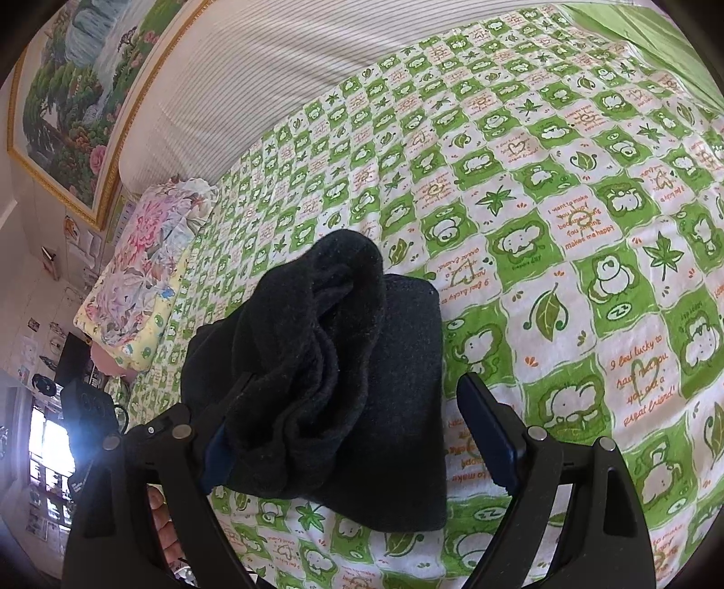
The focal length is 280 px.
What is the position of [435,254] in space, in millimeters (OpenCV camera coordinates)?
(51, -30, 182)

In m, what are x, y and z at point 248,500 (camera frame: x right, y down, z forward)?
(-0.096, 0.173, 0.179)

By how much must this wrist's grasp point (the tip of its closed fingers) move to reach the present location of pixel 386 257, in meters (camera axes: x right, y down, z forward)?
(0.020, -0.070, 0.090)

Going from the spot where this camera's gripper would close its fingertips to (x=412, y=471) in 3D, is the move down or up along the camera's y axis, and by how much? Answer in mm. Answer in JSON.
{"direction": "down", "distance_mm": 35}

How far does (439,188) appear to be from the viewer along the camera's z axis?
0.21 meters

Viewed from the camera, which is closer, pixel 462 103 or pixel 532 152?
pixel 532 152

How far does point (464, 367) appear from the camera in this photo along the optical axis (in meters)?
0.13

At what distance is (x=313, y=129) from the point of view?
1.388 feet

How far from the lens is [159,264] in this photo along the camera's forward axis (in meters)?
0.51

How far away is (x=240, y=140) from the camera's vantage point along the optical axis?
20.28 inches

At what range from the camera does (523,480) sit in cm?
5.2

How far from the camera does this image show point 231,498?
0.19 metres

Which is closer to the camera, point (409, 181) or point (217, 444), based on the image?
point (217, 444)

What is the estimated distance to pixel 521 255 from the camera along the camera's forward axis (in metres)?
0.13

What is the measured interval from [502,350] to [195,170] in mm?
761

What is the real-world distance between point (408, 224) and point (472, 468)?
181 millimetres

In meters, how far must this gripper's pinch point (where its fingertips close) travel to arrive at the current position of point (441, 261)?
0.09

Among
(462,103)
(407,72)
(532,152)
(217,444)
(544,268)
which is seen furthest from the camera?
(407,72)

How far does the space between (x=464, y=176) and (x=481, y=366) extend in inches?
6.02

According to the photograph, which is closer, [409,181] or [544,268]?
[544,268]

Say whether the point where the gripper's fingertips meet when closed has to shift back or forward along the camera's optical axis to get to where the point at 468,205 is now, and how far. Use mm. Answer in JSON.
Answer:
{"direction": "forward", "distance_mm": 51}

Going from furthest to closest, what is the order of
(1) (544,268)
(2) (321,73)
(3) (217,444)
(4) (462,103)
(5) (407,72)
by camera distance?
1. (2) (321,73)
2. (5) (407,72)
3. (4) (462,103)
4. (1) (544,268)
5. (3) (217,444)

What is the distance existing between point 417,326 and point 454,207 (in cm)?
10.9

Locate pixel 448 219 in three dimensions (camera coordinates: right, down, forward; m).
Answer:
(0.063, -0.057, 0.187)

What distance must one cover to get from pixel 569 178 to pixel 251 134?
0.60 metres

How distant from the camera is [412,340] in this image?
0.402 ft

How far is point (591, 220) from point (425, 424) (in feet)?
0.46
